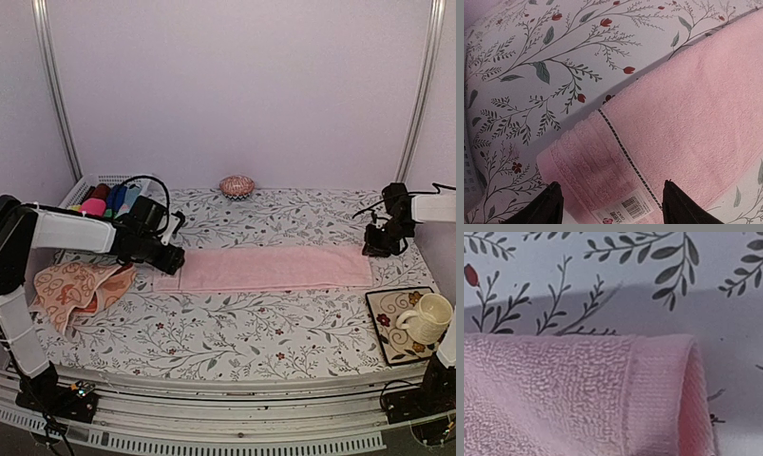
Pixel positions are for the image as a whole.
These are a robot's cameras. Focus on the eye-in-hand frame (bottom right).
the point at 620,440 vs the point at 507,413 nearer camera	the point at 620,440
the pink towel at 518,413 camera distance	0.121 m
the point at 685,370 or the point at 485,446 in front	the point at 685,370
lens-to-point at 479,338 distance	0.123 m
